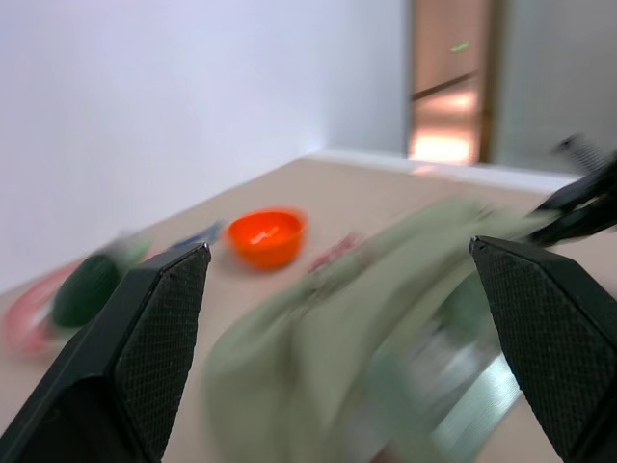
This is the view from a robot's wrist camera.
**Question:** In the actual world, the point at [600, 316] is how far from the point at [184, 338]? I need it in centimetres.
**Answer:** 8.0

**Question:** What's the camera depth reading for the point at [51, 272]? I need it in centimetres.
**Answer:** 59.4

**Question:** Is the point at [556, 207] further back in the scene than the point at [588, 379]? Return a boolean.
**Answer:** true

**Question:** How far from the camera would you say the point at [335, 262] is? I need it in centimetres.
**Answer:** 22.8

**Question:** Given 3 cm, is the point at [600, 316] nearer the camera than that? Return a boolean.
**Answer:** false

